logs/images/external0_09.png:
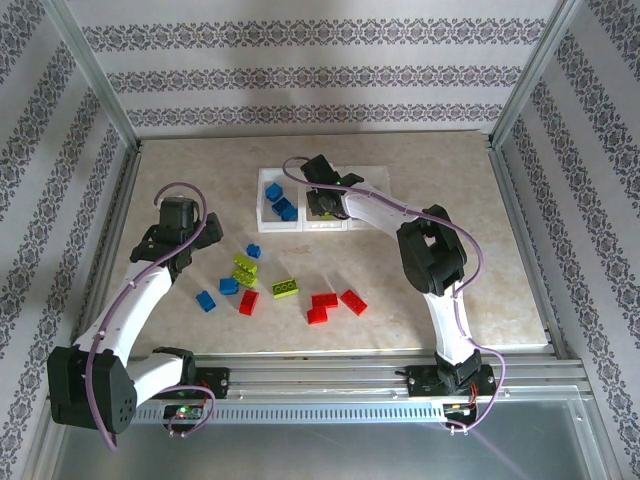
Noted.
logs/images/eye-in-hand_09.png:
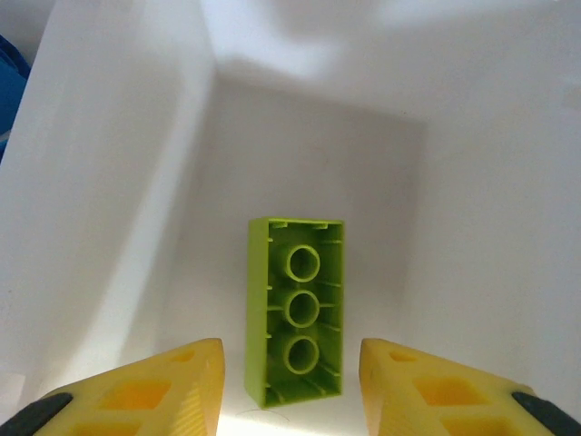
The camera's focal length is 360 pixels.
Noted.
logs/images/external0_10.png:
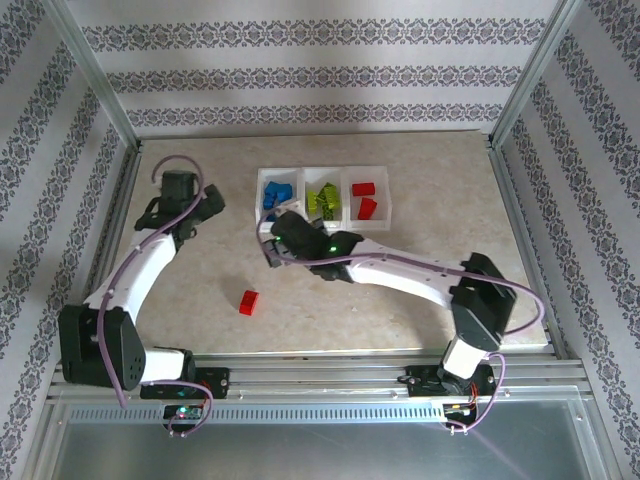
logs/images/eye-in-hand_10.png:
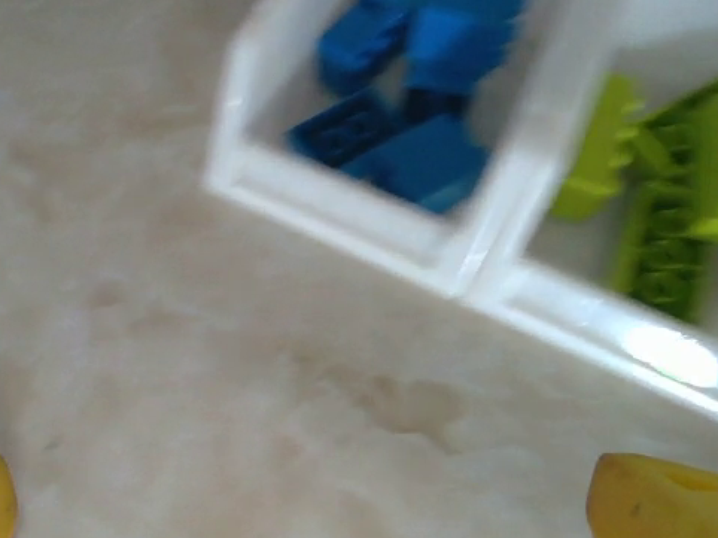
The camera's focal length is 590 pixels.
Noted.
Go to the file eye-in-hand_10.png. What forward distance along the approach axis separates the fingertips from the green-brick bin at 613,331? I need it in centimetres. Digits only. 12.0
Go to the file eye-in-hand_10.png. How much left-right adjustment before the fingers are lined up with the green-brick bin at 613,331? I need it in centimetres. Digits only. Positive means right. 11.9
